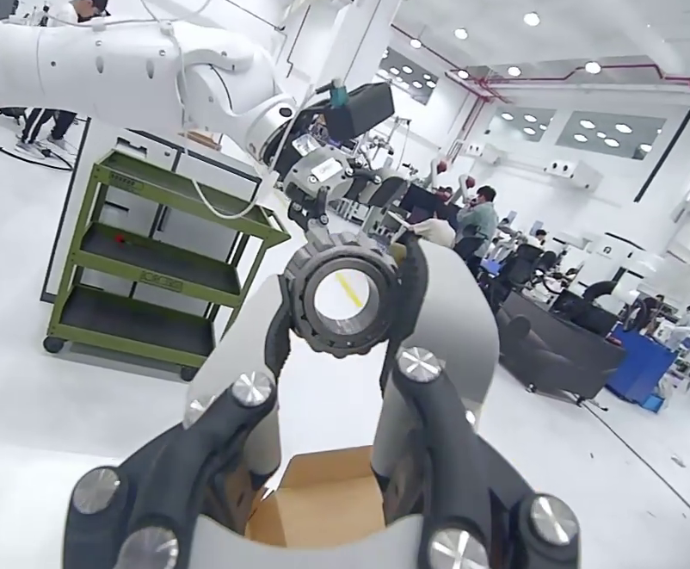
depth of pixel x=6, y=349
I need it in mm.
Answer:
About 1397 millimeters from the camera.
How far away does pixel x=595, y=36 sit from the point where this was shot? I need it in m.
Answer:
About 4.785 meters from the camera.
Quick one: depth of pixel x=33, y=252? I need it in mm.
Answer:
1995 millimeters, roughly.
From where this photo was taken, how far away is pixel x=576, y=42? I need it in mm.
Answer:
It's roughly 5086 millimeters from the lens.
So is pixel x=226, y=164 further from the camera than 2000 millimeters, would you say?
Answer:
nope
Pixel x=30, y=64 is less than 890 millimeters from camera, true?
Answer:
yep
